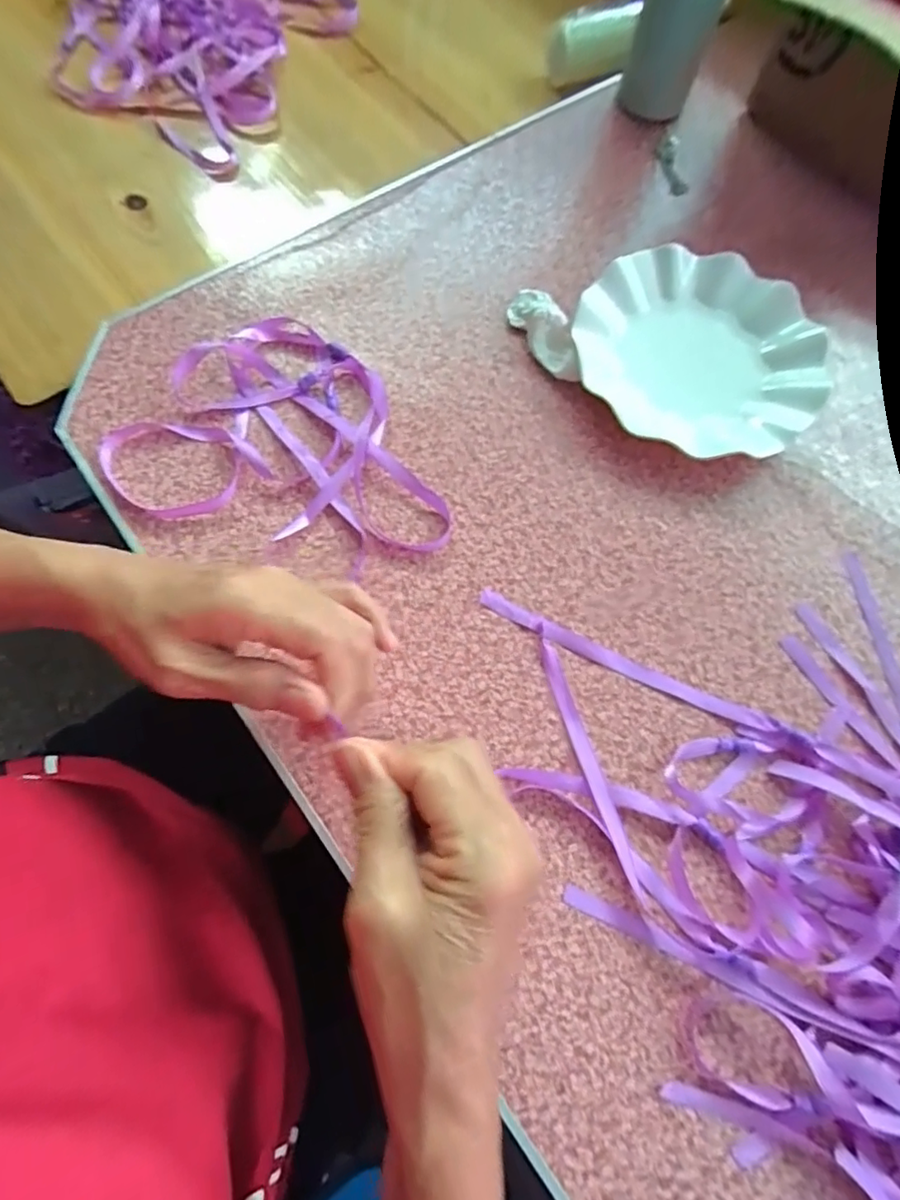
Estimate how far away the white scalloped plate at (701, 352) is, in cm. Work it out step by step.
Endpoints: (573, 342), (829, 342)
Actual span ≈ 19.2 cm
Span in the image = 829 - 573 = 256 px
Focal length ≈ 540 px
Depth = focal length × actual span / span in the image = 540 × 19.2 / 256 = 40.5 cm
